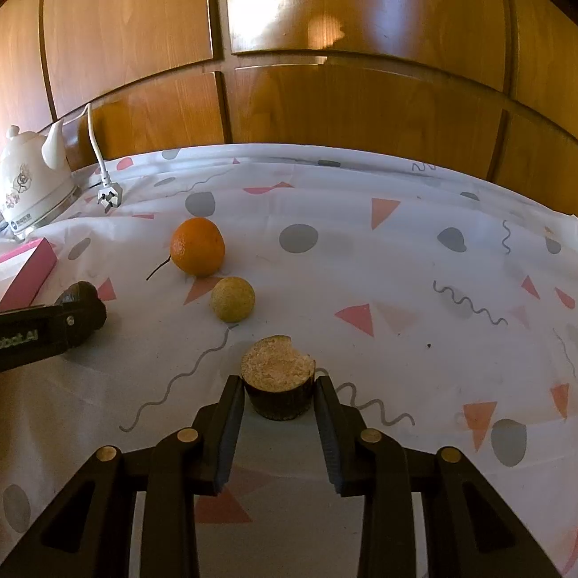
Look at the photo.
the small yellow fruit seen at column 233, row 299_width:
2.6 centimetres.
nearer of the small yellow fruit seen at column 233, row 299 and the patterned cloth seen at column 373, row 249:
The small yellow fruit.
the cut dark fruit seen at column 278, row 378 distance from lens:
11.1 centimetres.
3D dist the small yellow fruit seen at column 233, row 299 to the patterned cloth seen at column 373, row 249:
11.8 centimetres.
